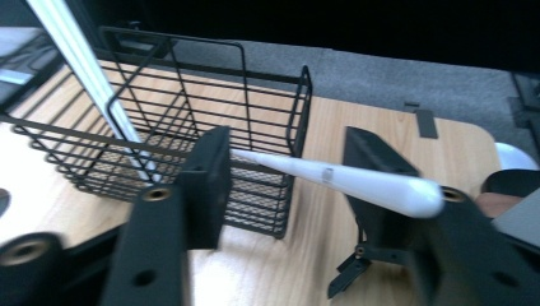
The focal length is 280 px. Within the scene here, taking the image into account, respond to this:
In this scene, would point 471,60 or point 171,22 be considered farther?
point 171,22

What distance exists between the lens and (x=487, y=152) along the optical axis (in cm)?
31.0

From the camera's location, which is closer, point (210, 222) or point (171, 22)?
point (210, 222)

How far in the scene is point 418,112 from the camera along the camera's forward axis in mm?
348

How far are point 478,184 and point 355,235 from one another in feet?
0.481

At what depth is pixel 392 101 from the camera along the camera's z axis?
125.7cm

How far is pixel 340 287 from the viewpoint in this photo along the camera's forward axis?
0.684 feet

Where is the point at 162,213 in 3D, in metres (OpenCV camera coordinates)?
(-0.025, 0.014, 0.065)

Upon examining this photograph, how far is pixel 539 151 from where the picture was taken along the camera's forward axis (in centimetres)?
107.3

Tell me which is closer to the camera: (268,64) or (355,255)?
(355,255)

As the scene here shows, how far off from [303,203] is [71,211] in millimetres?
236

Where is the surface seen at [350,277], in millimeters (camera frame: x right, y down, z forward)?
(61, 93, 206)

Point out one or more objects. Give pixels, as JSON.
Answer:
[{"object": "wire basket", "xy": [191, 128]}, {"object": "white spoon handle", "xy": [344, 182]}]

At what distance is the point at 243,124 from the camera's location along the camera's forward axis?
0.342 meters

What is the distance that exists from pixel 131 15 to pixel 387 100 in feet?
4.576

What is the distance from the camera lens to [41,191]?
0.293 m

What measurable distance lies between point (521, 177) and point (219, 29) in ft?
3.906

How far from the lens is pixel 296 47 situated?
4.956 ft
